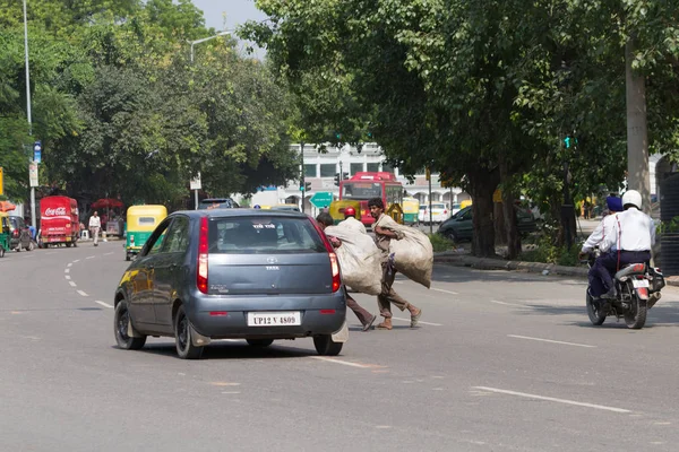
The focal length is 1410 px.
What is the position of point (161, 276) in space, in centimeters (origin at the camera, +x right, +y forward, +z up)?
(-184, 1455, -52)

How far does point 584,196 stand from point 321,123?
19109 mm

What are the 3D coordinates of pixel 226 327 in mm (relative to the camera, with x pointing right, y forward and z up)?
(-1088, 13633, -978)

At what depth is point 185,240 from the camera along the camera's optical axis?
14.2 m

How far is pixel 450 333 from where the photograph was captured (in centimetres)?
1772

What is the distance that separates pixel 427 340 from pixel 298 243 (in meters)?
3.06

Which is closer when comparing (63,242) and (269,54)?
(269,54)

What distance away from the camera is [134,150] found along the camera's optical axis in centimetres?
7950

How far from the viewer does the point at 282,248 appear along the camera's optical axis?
46.1 feet

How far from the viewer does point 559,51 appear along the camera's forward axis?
3428 centimetres

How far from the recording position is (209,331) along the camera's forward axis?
1364 centimetres

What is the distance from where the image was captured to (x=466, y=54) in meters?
32.1

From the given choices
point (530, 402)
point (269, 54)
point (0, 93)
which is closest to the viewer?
point (530, 402)

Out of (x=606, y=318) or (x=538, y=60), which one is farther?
(x=538, y=60)

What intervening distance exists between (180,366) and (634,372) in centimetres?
422

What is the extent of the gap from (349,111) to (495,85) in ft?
51.1

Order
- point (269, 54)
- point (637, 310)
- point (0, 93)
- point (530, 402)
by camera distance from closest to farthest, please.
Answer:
1. point (530, 402)
2. point (637, 310)
3. point (269, 54)
4. point (0, 93)

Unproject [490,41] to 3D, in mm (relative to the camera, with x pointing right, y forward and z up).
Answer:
(3453, 32250, 4229)

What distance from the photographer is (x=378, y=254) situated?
17.9 metres

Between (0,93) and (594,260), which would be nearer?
(594,260)

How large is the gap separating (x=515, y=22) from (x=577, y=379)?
19.6 m

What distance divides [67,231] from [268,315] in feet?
191

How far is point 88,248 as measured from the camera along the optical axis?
66812 mm
